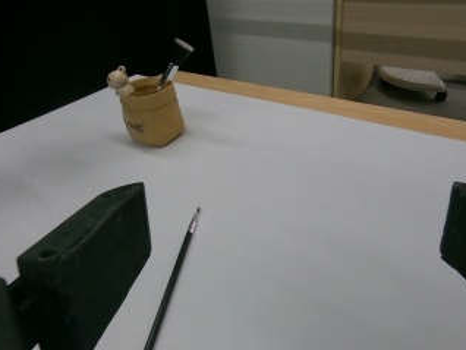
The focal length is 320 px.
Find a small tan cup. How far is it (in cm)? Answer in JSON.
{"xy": [151, 110], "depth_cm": 41.7}
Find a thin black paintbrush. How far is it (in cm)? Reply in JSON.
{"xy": [160, 317], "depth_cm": 24.0}
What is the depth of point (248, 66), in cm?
178.0
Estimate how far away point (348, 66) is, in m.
1.627
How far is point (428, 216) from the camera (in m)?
0.304
